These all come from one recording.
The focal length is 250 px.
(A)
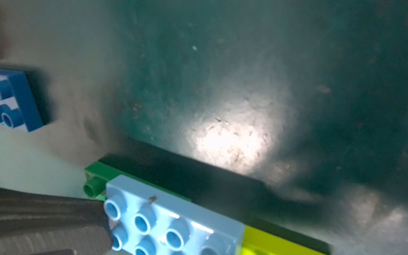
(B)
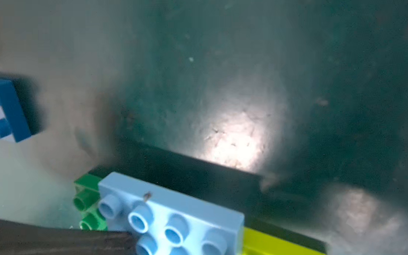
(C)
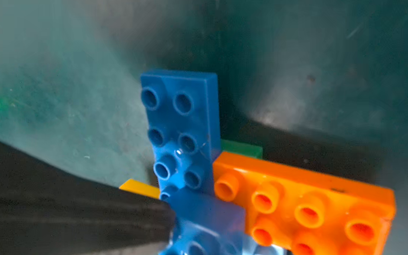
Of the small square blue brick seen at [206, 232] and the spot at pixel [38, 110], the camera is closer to the small square blue brick seen at [206, 232].
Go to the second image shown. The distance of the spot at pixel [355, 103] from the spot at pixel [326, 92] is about 9 millimeters.
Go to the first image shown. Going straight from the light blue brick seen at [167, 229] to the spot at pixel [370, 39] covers 89 millimeters.
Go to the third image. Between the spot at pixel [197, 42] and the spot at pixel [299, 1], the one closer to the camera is the spot at pixel [299, 1].
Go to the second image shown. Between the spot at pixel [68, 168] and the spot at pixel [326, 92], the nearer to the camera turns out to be the spot at pixel [326, 92].
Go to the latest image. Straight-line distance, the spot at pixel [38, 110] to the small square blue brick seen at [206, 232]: 184 millimeters.
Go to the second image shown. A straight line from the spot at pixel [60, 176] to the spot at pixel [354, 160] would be 165 millimeters long.
